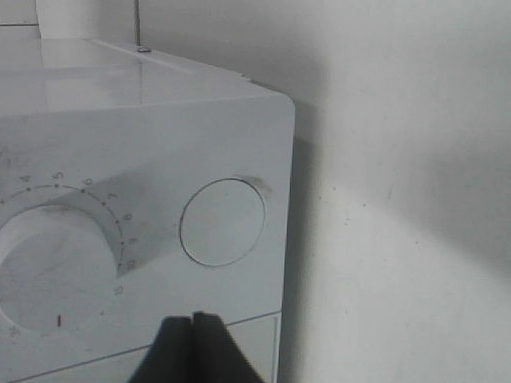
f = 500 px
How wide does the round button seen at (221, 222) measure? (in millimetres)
I'd estimate 34 millimetres.
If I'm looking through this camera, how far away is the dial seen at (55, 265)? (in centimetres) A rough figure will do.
Roughly 15 centimetres from the viewpoint.
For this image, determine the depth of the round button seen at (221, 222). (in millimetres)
Its depth is about 185 millimetres.
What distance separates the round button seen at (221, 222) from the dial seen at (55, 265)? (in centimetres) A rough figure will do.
About 6 centimetres.
